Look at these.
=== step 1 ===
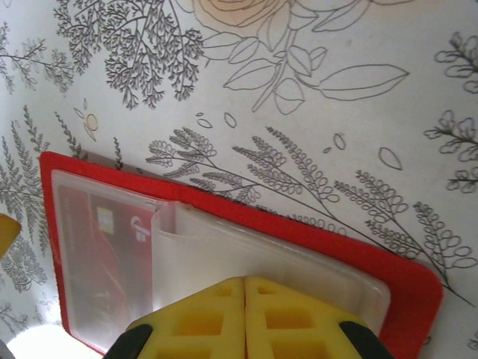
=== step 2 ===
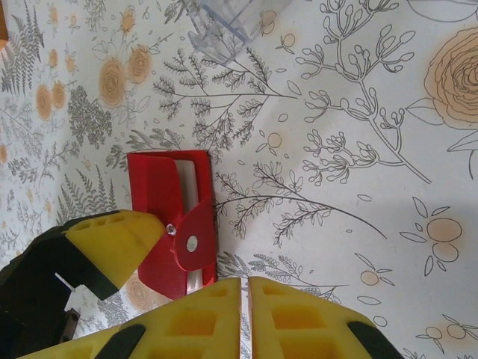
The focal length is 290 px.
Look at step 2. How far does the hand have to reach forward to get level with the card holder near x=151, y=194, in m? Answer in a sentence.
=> The along-axis distance from the fingertips to the card holder near x=151, y=194 works out to 0.117 metres.
